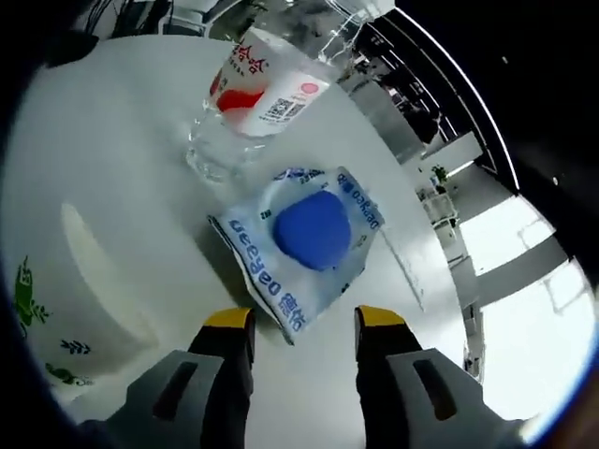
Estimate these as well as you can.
The surface at x=406, y=221 or the surface at x=432, y=131: which one is farther away from the camera?

the surface at x=432, y=131

The surface at x=342, y=340 or the surface at x=264, y=78: which one is farther away from the camera?

the surface at x=342, y=340

The surface at x=362, y=108 or the surface at x=470, y=275: which one is farther away from the camera?

the surface at x=470, y=275

